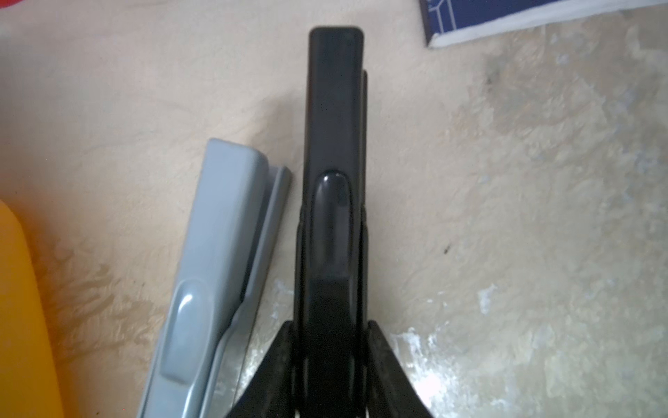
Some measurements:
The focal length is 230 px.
In the depth comparison of the surface at (541, 295) and the surface at (133, 66), the closer one is the surface at (541, 295).
The distance of the surface at (401, 205) from the surface at (369, 204) is about 0.015 m.
Looking through the camera, the surface at (431, 36) is about 0.112 m away.
In camera coordinates, the surface at (279, 280) has a depth of 0.116 m.
